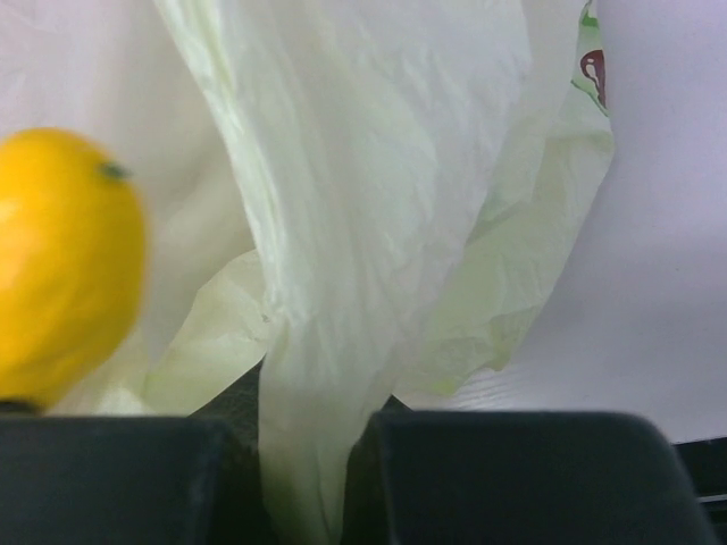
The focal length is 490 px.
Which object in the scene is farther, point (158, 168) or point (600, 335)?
point (158, 168)

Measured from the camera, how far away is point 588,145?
19.8 centimetres

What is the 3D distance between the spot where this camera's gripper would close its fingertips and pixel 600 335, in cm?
13.1

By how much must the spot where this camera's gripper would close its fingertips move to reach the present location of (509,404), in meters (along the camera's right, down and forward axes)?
(0.081, 0.040, 0.075)

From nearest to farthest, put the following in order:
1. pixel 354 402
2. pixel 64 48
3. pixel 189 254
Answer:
pixel 354 402
pixel 189 254
pixel 64 48

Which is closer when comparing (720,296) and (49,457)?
(49,457)

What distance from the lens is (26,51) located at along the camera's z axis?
0.947ft

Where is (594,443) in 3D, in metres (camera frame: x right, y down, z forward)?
(0.015, 0.011, 0.034)

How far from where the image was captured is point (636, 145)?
0.20 metres

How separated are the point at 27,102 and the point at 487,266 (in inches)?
11.68

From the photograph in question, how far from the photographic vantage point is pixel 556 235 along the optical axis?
7.88 inches

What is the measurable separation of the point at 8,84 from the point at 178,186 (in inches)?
6.13

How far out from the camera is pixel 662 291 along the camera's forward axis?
20.4 cm

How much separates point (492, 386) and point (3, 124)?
336 millimetres

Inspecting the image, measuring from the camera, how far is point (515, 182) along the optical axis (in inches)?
7.32

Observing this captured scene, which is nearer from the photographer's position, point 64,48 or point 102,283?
point 102,283

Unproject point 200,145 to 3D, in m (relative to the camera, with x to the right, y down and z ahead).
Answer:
(-0.086, -0.067, 0.252)

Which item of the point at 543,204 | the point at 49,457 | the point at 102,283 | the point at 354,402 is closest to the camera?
the point at 49,457

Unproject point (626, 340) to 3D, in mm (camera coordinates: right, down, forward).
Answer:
(106, 27, 209)

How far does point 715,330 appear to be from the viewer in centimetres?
20.0

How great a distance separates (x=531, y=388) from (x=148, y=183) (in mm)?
220

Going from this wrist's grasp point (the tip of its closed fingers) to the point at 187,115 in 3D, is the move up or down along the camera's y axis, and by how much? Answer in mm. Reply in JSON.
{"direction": "up", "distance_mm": 102}

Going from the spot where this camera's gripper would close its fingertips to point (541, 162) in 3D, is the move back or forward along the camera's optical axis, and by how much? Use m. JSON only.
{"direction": "forward", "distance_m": 0.044}

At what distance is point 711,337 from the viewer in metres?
0.20

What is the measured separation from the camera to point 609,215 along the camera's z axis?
8.14 inches

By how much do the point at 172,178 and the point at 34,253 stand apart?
15.3 centimetres

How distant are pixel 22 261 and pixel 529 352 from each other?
19.2cm
